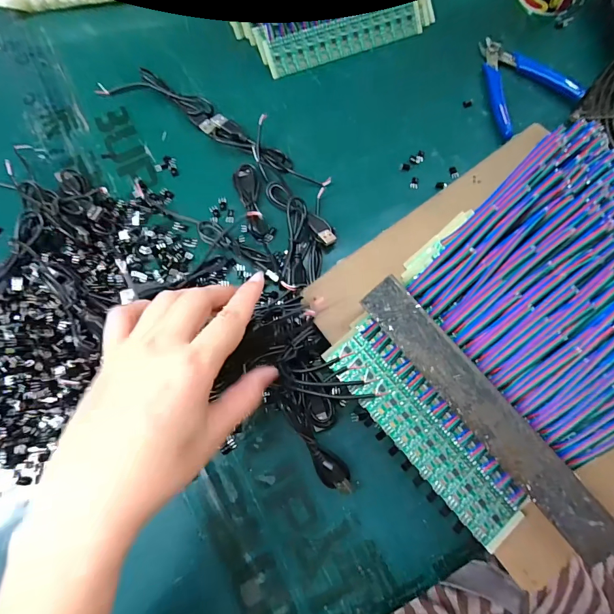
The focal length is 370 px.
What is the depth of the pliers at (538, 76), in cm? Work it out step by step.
Opposite edges: (479, 43), (584, 94)
Actual span parallel to the image plane ≈ 11.4 cm
Apparent span = √((584 − 479)² + (94 − 43)²) = 117 px
Depth = focal length × actual span / apparent span = 370 × 11.4 / 117 = 36.1 cm
